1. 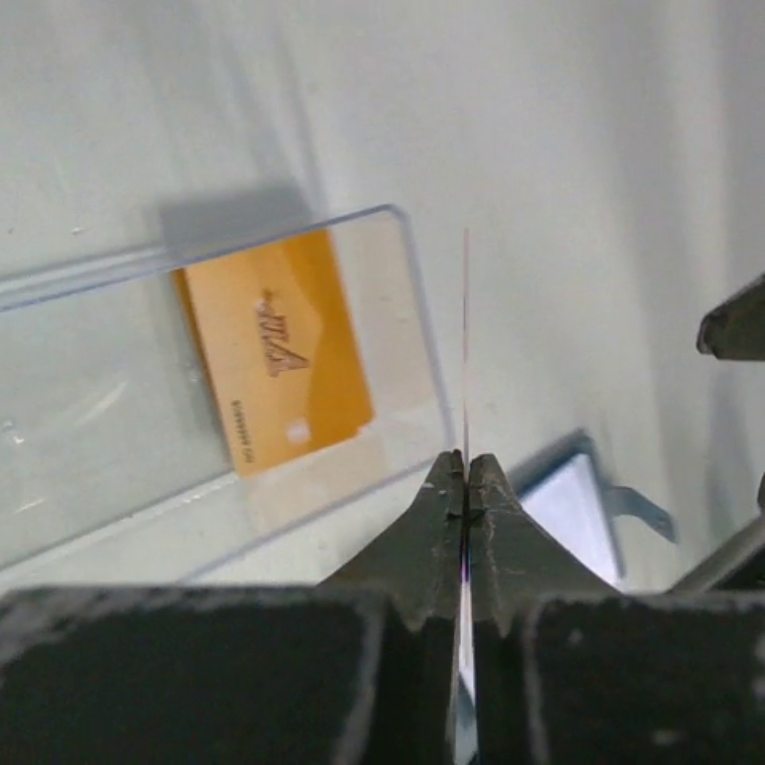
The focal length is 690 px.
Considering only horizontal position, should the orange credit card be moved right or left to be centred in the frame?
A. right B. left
A.
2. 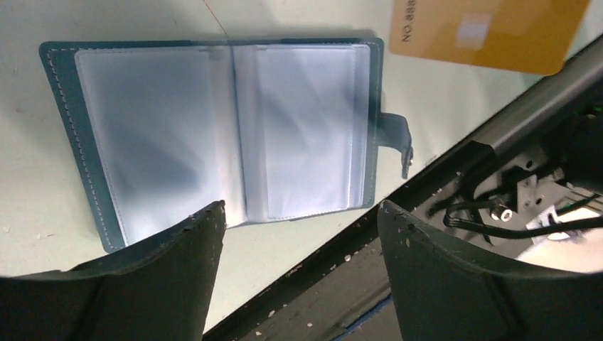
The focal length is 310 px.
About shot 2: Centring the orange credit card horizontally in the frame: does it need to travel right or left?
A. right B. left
B.
